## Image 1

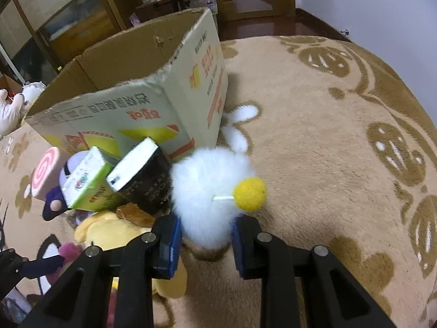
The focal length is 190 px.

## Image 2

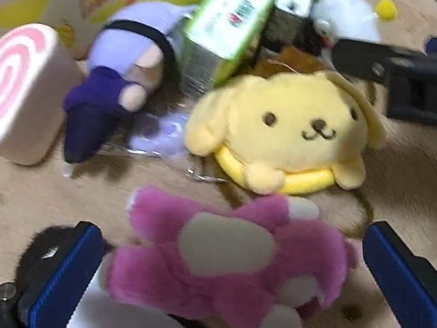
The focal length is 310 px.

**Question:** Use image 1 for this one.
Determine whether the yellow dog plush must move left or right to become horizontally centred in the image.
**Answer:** right

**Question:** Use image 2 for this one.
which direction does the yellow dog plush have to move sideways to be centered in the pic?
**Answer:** left

